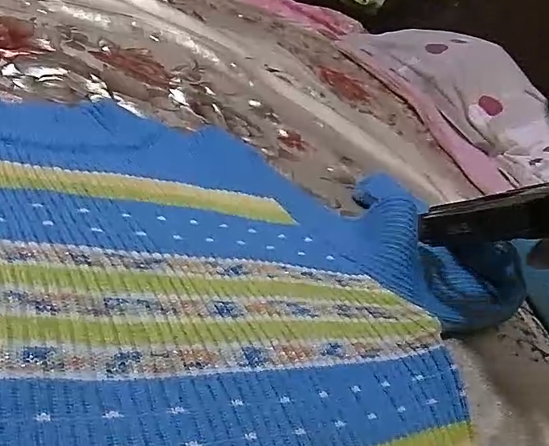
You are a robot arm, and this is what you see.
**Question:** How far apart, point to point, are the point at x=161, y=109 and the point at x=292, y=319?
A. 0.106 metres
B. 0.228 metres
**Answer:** B.

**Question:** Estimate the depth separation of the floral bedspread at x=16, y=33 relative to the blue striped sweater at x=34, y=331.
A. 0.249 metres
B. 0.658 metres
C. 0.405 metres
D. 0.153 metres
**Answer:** A.

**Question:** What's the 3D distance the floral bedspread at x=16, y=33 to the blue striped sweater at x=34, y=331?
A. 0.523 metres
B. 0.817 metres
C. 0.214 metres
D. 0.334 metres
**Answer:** D.

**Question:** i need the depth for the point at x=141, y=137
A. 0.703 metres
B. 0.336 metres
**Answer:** B.

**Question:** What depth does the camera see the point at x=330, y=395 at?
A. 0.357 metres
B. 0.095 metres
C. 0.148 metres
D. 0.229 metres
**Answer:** D.

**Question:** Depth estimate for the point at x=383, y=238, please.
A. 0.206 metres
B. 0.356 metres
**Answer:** B.

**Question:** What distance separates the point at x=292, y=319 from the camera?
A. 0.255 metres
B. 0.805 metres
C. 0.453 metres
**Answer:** A.

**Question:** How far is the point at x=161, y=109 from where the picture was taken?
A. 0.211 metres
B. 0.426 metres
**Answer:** B.

